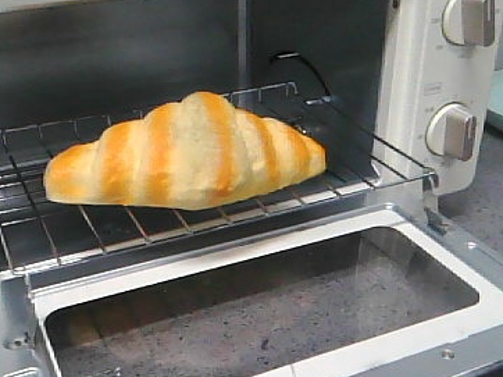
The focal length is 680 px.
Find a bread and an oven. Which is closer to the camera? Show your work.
Bread: at (199, 155), depth ≈ 34.5 cm
Oven: at (331, 288), depth ≈ 43.2 cm
Depths: 34.5 < 43.2
Answer: bread
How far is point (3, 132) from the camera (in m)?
0.529
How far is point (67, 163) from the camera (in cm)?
36.0
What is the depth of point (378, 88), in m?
0.452
